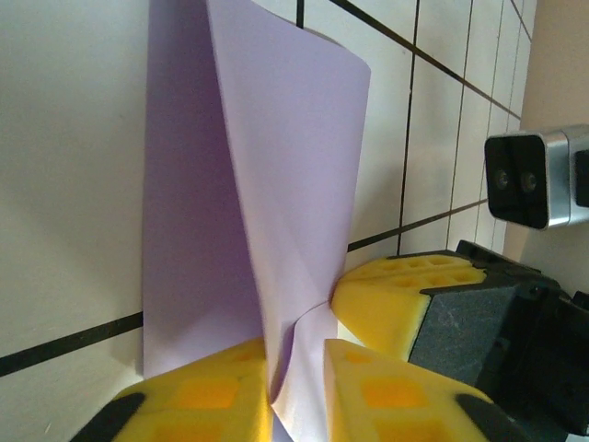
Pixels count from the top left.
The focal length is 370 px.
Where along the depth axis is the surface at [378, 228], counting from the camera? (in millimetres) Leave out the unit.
192
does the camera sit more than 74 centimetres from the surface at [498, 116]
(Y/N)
N
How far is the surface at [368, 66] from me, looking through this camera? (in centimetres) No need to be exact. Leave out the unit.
16
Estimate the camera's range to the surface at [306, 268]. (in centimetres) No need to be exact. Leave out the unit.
14
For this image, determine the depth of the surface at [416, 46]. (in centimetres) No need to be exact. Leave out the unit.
20
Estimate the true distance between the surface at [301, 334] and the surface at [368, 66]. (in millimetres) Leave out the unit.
119
